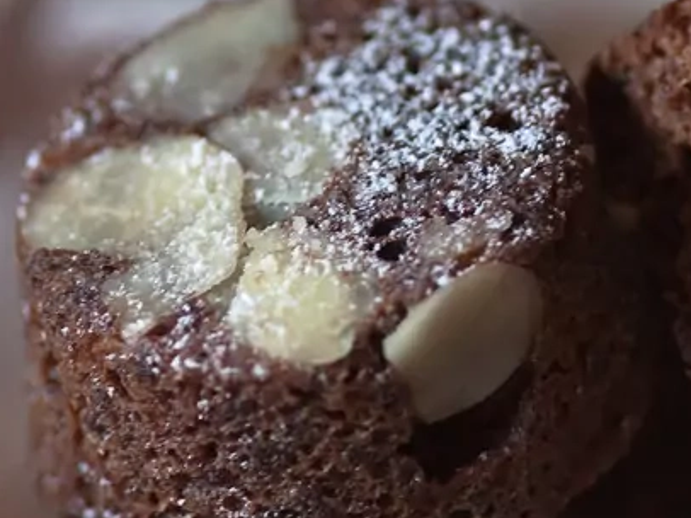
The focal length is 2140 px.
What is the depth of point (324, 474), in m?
0.15
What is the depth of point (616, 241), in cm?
16.7
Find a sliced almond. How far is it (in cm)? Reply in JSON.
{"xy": [148, 222], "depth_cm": 16.8}
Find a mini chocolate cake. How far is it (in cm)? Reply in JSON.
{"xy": [325, 299], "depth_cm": 15.4}
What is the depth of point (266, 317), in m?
0.15
